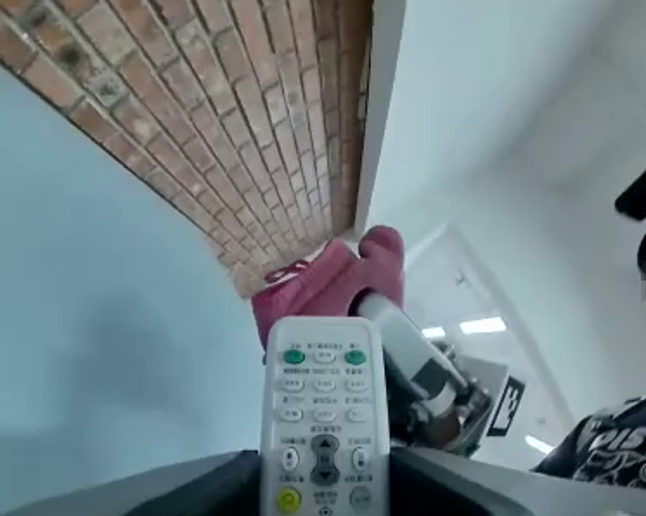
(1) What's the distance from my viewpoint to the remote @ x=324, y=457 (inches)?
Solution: roughly 3.3 in
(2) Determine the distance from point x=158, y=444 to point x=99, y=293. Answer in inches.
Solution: roughly 6.4 in
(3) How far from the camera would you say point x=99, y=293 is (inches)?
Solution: roughly 8.7 in
